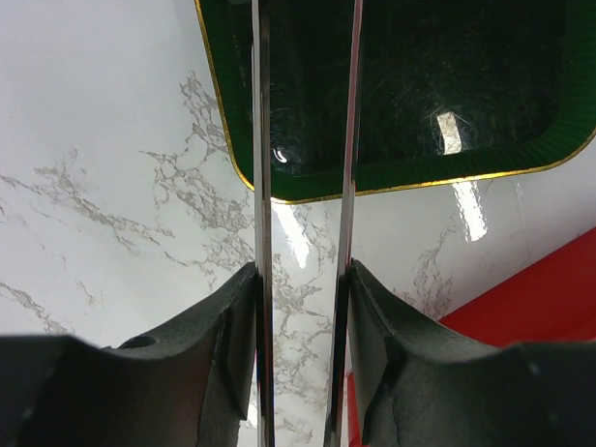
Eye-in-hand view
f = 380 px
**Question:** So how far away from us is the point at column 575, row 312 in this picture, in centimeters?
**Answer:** Roughly 18.0 centimeters.

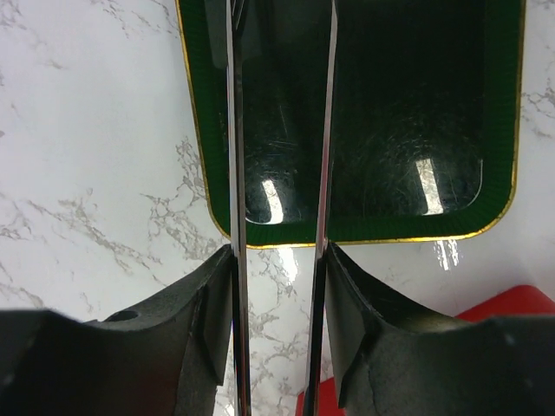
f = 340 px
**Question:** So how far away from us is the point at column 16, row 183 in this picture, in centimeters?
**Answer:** Roughly 26.7 centimeters.

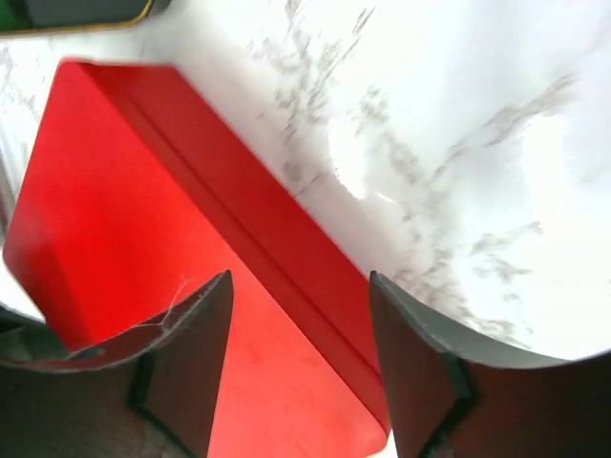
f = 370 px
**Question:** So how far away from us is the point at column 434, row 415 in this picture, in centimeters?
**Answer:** Roughly 7.4 centimeters.

